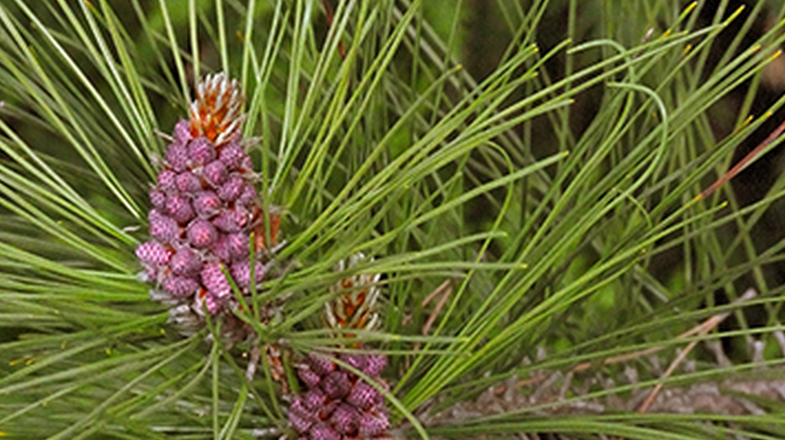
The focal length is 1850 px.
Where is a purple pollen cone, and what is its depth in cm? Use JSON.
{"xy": [204, 208], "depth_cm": 34.4}
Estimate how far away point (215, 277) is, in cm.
34.4
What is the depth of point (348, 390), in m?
0.376
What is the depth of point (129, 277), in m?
0.354
